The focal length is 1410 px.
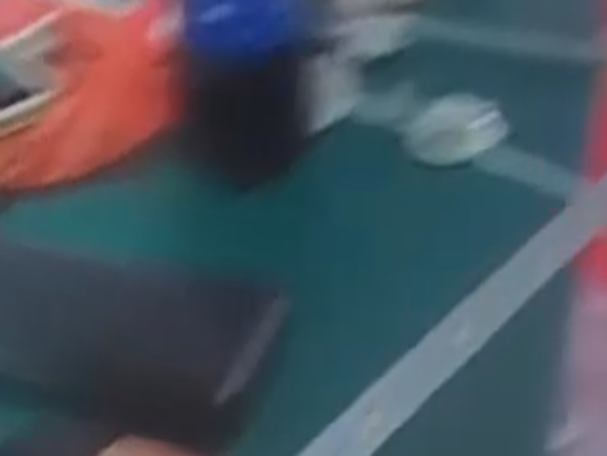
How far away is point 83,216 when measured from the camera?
544 mm

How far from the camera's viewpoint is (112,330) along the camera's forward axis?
1.682 feet

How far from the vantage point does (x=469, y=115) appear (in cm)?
63.2

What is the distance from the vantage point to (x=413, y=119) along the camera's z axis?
653mm

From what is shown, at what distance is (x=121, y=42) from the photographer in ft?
2.273

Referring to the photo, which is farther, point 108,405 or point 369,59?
point 369,59

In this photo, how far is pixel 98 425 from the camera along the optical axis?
485 millimetres

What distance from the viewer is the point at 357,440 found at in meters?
0.258

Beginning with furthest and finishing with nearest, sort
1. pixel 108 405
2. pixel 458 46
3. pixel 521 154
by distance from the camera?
1. pixel 458 46
2. pixel 521 154
3. pixel 108 405

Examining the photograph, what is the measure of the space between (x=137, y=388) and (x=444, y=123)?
21.1 centimetres

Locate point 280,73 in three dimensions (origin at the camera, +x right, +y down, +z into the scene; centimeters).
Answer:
(-1.0, -6.8, 61.7)

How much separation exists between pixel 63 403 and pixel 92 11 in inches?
9.66

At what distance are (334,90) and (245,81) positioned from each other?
0.208ft

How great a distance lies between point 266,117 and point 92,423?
183 millimetres

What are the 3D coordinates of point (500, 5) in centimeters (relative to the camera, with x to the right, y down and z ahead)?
(10.9, -12.4, 79.1)

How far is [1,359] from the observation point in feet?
1.670

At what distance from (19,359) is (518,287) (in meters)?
0.261

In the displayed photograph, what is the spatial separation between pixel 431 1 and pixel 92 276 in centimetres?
28.1

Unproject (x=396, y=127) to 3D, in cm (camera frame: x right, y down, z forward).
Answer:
(4.3, -4.7, 65.9)

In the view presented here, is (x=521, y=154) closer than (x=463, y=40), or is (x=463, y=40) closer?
(x=521, y=154)

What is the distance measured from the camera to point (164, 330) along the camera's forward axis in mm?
510

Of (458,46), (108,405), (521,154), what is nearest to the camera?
(108,405)
